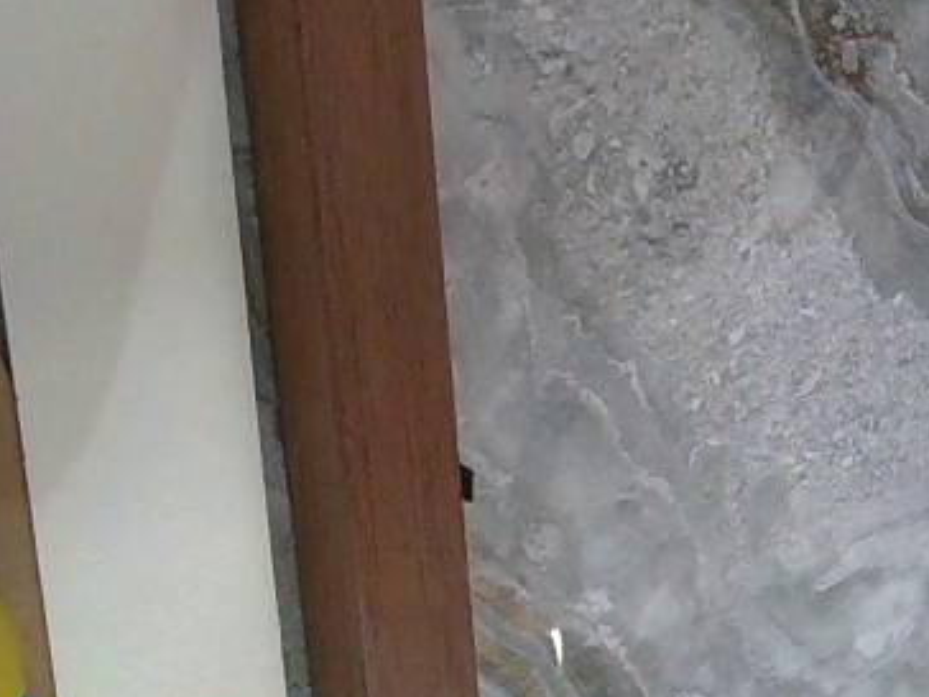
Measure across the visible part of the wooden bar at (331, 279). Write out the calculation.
Actual size ≈ 2.0 cm
Opposite edges: (268, 285), (439, 271)
Size in pixels = √((439 − 268)² + (285 − 271)²) = 172 px
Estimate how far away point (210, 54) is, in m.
0.110
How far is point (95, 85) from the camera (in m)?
0.103
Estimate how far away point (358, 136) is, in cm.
11.3
